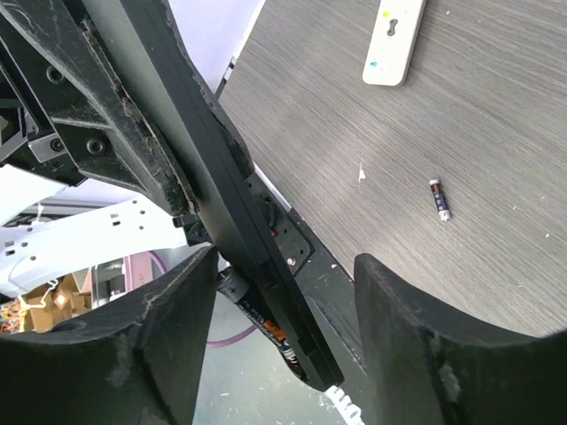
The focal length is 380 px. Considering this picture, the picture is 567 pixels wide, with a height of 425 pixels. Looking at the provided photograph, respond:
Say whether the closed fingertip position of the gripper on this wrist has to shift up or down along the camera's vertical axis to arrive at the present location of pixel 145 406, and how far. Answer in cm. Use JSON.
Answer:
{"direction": "down", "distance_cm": 2.2}

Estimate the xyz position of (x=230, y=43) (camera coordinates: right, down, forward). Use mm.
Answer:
(-94, -305, 693)

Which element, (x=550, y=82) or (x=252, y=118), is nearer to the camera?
(x=550, y=82)

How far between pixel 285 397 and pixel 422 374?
0.50m

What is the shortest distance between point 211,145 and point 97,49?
5.0cm

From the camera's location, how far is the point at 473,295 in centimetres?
35.5

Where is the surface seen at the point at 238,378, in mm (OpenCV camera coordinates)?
(-68, 254, 584)

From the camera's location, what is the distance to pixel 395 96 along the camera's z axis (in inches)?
16.65

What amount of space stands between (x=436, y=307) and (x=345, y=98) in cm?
41.8

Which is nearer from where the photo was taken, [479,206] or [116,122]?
[116,122]

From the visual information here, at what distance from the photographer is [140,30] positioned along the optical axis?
0.10 metres

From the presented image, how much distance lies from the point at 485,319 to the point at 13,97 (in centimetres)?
40.5

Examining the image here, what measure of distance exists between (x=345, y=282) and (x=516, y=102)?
257mm

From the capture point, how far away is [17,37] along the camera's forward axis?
136 millimetres

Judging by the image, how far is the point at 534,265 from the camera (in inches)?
12.64

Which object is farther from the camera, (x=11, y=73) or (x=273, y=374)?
(x=273, y=374)

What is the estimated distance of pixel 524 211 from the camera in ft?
1.08

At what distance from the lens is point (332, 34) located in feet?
1.61

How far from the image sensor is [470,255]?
359 millimetres

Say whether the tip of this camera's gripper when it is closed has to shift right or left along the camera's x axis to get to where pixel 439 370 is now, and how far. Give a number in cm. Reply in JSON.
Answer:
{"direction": "right", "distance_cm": 2.5}

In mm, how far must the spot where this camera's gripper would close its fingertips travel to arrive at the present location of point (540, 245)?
277

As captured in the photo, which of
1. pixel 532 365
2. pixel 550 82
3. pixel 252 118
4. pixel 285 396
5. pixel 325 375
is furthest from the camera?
pixel 252 118

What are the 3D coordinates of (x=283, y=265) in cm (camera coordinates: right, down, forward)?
(0.0, 1.7, 12.1)

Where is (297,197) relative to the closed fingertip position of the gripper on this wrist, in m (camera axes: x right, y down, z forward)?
(0.018, -0.038, 0.371)

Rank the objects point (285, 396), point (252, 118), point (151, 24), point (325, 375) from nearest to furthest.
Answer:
point (151, 24)
point (325, 375)
point (285, 396)
point (252, 118)

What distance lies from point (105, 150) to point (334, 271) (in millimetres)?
352

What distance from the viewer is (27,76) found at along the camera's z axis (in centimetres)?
14.2
